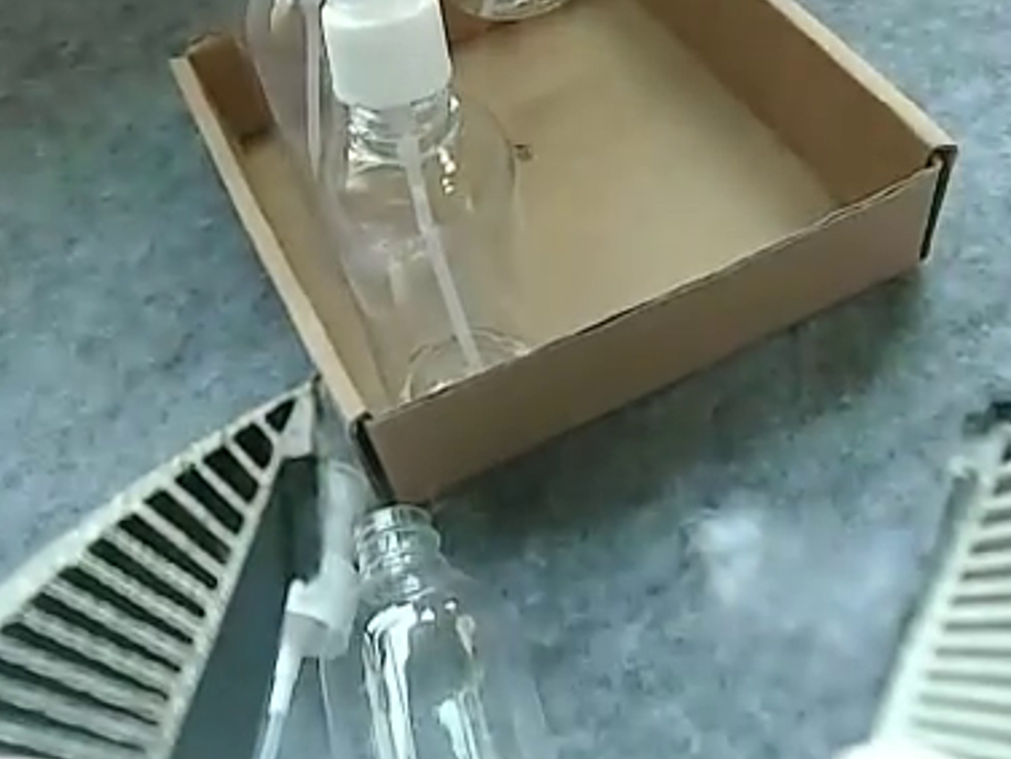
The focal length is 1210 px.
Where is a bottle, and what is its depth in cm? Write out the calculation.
Pixel: (443, 746)
Opposite edges: (333, 732), (529, 677)
Span in pixels = sqrt((529 - 333)^2 + (732 - 677)^2) = 204 px
Actual span ≈ 4.3 cm
Distance from the camera = focal length * actual span / span in pixels = 1210 * 4.3 / 204 = 25.5 cm
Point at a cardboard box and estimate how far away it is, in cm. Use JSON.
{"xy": [722, 175], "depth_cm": 33.4}
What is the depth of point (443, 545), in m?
0.282
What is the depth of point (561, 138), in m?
0.357
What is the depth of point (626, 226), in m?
0.330
